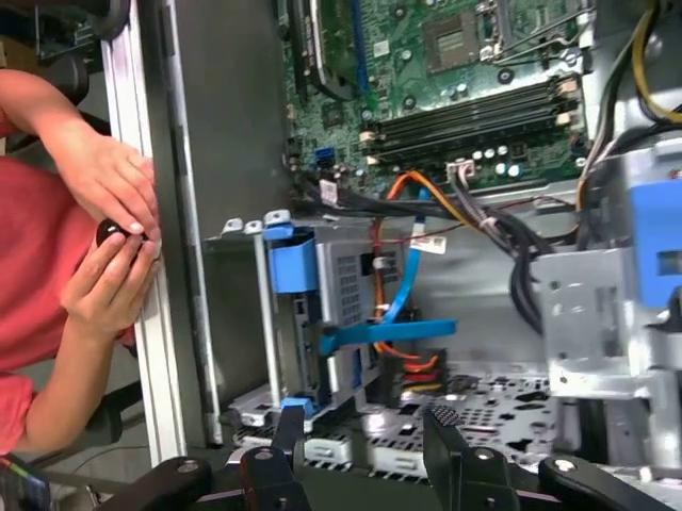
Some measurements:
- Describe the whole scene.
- An open computer case shows a green circuit board, bundles of colored cables and metal brackets with blue plastic parts. On the left, a person in a red top holds a small dark object in both hands. Black gripper parts are visible along the bottom edge.
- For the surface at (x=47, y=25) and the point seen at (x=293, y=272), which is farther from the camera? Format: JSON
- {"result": "surface at (x=47, y=25)"}
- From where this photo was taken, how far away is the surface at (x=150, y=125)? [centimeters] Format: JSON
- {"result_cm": 27.1}
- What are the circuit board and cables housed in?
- An open metal computer case
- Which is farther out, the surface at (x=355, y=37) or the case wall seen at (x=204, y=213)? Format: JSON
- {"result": "surface at (x=355, y=37)"}
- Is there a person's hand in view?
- Yes, two hands are visible.
